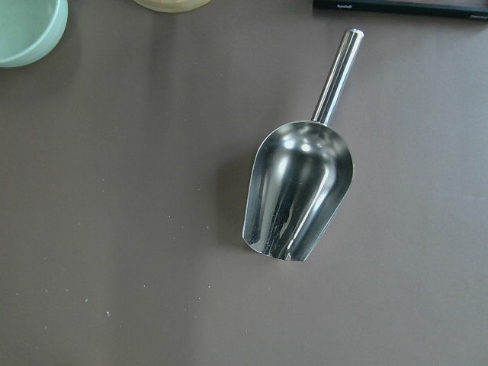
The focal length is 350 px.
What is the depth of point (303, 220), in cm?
35.7
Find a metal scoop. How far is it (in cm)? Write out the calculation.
Location: (302, 169)
Edge pixels: (281, 126), (352, 164)
Span in the image = √((352 - 281)² + (164 - 126)²) = 81 px
Physical span ≈ 7.7 cm
Distance = focal length × physical span / span in the image = 350 × 7.7 / 81 = 33.3 cm
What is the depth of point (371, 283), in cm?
37.5
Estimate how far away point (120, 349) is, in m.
0.377
